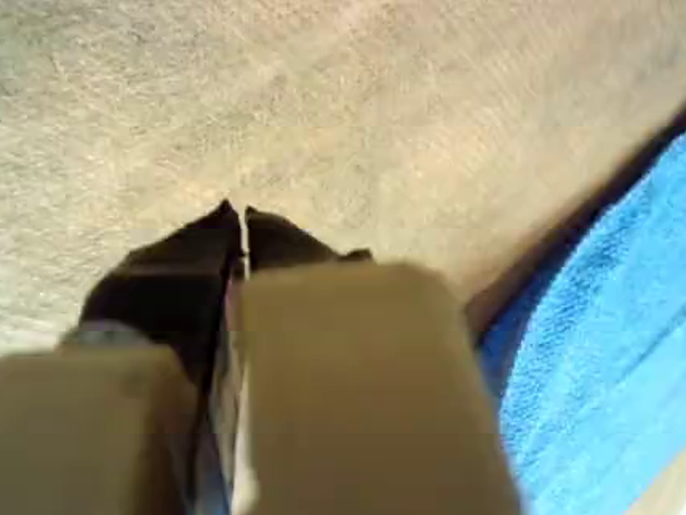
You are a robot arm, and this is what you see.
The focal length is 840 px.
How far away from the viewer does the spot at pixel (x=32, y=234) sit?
91 mm

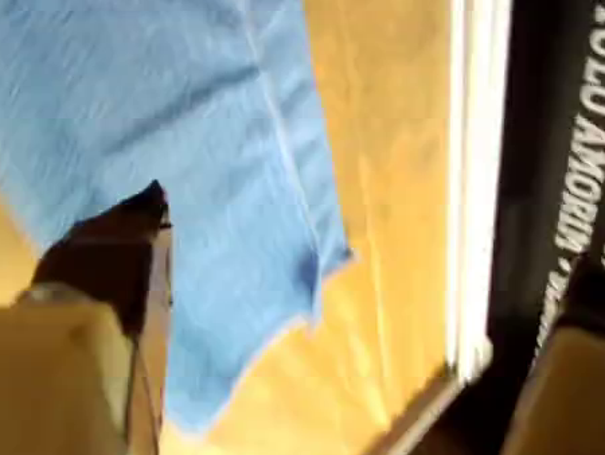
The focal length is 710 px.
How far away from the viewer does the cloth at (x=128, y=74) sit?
284 mm

